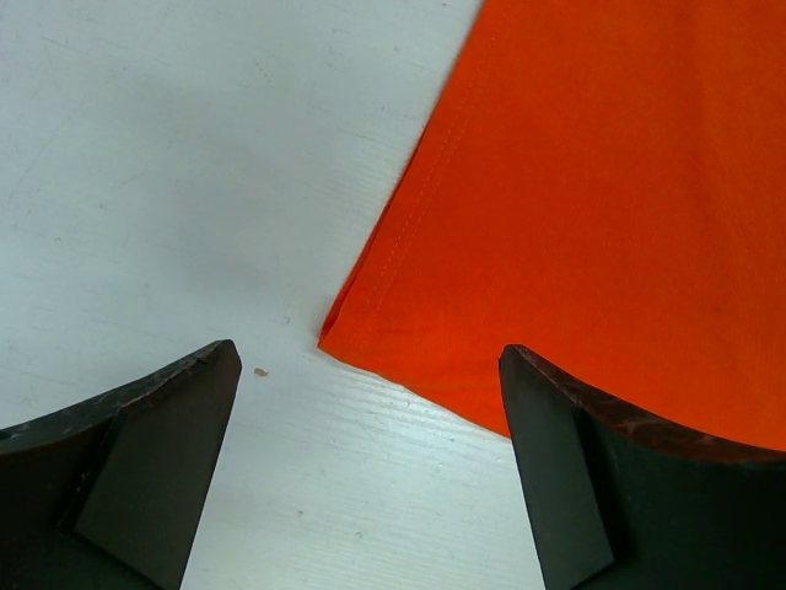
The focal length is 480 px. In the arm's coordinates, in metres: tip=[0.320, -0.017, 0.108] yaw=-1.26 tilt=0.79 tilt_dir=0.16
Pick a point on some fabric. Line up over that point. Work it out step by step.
Fabric: pixel (585, 214)
Spot straight below the gripper: (346, 313)
Gap right in the picture ~ 0.122 m
Gap up in the picture ~ 0.049 m
Picture right, in the arm's axes = (cos(yaw), sin(yaw)) = (cos(-1.26), sin(-1.26)) = (0.306, -0.952)
Picture up, in the arm's axes = (-sin(yaw), cos(yaw)) = (0.952, 0.306)
Move = gap right * picture right + gap up * picture up = 0.122 * (0.306, -0.952) + 0.049 * (0.952, 0.306) = (0.084, -0.101) m
Target = tip + move = (0.320, -0.017) + (0.084, -0.101) = (0.404, -0.118) m
Length of the move = sqrt(0.084**2 + (-0.101)**2) = 0.131 m
Lined up before moving (within 0.02 m)? 0.131 >= 0.02, so no
